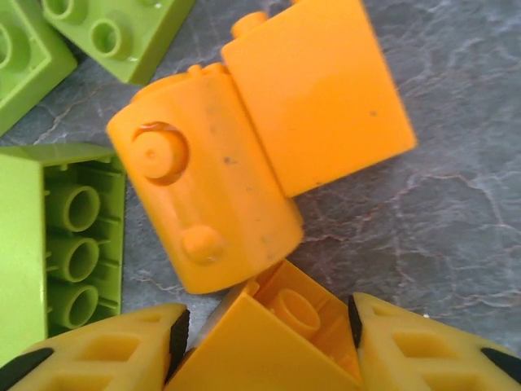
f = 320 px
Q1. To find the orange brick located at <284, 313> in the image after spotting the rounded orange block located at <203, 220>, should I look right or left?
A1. right

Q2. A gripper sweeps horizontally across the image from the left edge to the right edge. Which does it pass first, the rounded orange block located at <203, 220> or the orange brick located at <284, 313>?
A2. the rounded orange block

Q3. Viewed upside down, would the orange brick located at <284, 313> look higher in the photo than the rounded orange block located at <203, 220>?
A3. yes

